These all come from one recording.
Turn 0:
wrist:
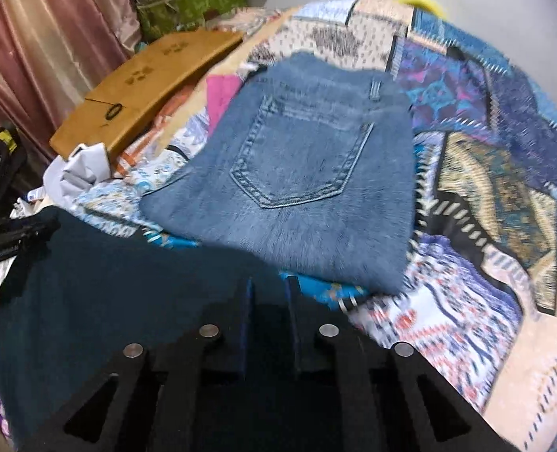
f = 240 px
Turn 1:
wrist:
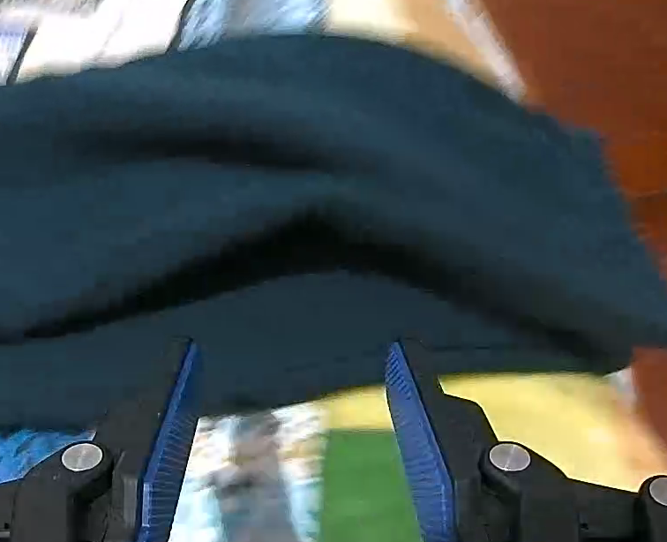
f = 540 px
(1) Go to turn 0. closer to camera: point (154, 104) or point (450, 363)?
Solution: Point (450, 363).
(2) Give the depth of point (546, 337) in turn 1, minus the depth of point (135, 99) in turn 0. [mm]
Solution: -208 millimetres.
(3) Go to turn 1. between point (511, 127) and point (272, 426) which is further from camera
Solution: Point (511, 127).
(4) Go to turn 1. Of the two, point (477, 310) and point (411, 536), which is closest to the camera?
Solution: Point (411, 536).
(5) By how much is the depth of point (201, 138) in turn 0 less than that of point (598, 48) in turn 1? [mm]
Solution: 696 millimetres.
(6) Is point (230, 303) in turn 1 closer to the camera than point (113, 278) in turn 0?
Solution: No.
